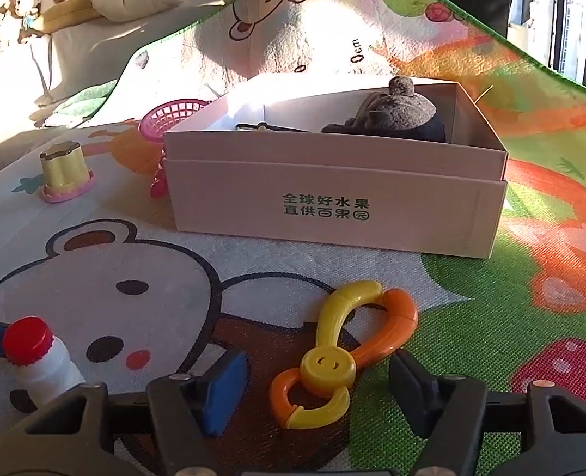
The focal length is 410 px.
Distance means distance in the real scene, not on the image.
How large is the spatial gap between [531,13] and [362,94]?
138.54 inches

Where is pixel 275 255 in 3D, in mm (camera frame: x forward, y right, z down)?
(240, -10, 10)

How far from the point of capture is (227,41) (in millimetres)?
769

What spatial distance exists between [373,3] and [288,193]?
0.549 meters

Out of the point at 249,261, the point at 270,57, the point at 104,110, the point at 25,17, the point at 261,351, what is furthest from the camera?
the point at 25,17

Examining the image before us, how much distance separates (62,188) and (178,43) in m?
0.655

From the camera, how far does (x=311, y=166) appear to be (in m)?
0.218

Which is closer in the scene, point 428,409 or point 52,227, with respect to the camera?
point 428,409

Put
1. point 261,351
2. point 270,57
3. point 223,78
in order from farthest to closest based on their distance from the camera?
point 223,78, point 270,57, point 261,351

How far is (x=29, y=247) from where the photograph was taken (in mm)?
267

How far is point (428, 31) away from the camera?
57.0 centimetres

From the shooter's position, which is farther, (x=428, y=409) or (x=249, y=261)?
(x=249, y=261)

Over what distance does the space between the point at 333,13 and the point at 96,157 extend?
18.54 inches

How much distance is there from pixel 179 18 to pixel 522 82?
113.8cm

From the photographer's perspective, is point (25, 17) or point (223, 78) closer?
point (223, 78)

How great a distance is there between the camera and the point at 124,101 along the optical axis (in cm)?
86.4

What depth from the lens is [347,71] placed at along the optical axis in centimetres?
62.8

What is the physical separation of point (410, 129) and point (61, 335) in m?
0.240

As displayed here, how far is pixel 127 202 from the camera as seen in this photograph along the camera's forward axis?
0.314m

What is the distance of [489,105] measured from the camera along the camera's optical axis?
48.5cm

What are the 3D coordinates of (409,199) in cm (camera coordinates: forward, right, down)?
(21.5, 6.3, -2.2)

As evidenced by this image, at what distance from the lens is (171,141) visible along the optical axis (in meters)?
0.231

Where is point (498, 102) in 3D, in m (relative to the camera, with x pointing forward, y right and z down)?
(0.482, 0.276, -0.190)
